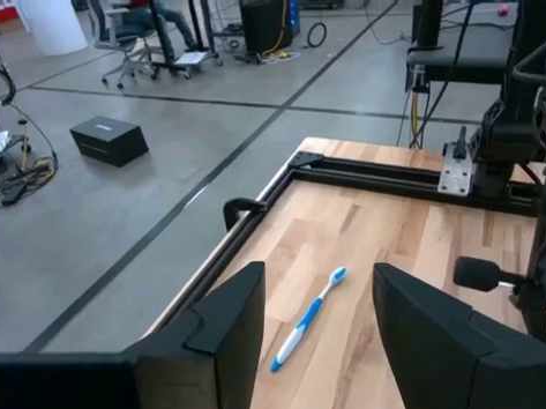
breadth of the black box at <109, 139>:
0.32 m.
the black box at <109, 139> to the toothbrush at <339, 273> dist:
2.51 m.
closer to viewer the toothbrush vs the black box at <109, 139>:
The toothbrush.
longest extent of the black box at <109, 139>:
0.59 m.
